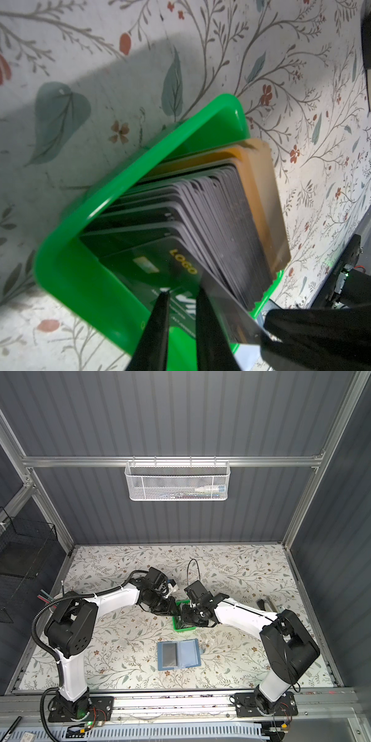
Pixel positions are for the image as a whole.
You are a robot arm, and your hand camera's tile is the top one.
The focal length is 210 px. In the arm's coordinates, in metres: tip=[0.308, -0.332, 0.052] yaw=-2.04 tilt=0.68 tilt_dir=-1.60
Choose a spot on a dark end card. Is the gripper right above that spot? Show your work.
Dark end card: at (166, 266)
Going straight down, the gripper lands at: (178, 306)
Offset right in the picture ≈ -0.007 m
Offset up in the picture ≈ 0.022 m
Picture right, in the arm's axes = (cos(yaw), sin(yaw)) = (cos(-2.04), sin(-2.04)) = (-0.452, -0.892)
Picture up, in the arm's axes = (-sin(yaw), cos(yaw)) = (0.892, -0.452)
Move = offset right × picture right + offset up × picture up = -0.007 × (-0.452, -0.892) + 0.022 × (0.892, -0.452) = (0.023, -0.004) m
New position = tip + move = (0.308, -0.332) + (0.023, -0.004) = (0.331, -0.336) m
Length of the move = √(0.023² + (-0.004)²) = 0.023 m
Lined up (within 0.02 m)? 0.023 ≥ 0.02, so no
